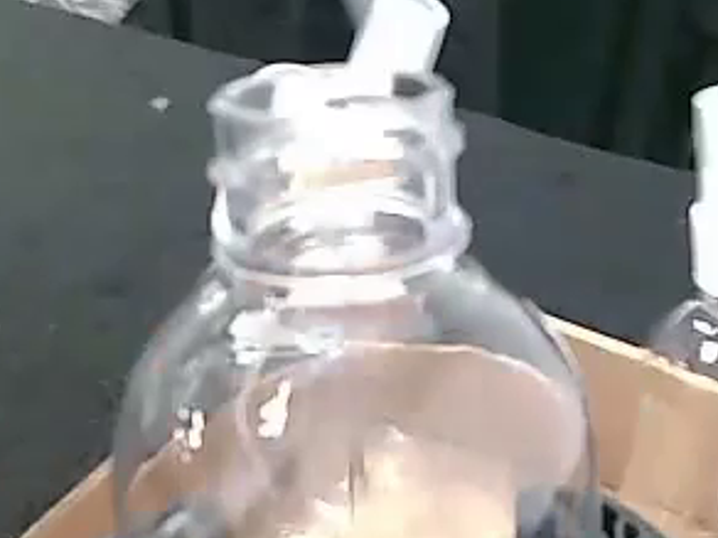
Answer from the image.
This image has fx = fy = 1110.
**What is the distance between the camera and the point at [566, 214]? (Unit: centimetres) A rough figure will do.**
About 48 centimetres.

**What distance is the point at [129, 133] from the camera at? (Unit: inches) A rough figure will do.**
About 20 inches.

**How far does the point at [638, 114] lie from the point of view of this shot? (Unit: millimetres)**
About 801 millimetres.

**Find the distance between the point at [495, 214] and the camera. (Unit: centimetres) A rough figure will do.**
About 48 centimetres.

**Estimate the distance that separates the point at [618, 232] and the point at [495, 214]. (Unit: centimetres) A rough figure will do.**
About 5 centimetres.

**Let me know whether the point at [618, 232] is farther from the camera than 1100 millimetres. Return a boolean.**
False

